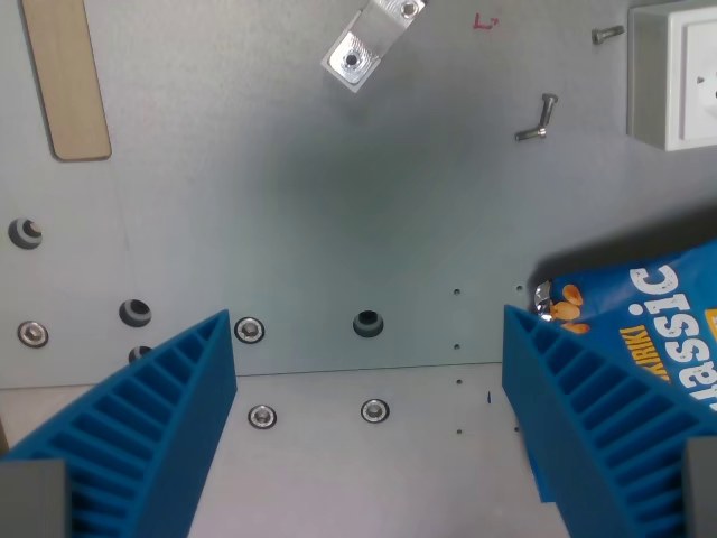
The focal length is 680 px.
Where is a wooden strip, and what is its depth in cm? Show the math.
Location: (67, 79)
Edge pixels: (37, 84), (96, 73)
Apparent size = sqrt((96 - 37)**2 + (84 - 73)**2) = 60 px
True size ~ 2.7 cm
Depth = focal length * true size / apparent size = 680 * 2.7 / 60 = 30.6 cm
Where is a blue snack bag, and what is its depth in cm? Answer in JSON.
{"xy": [639, 321], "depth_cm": 31.9}
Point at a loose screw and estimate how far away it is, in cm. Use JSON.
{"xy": [543, 117], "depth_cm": 31.6}
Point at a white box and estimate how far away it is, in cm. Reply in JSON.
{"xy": [678, 74], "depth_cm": 27.6}
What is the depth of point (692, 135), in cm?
28.1
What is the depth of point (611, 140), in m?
0.322
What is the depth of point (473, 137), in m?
0.320
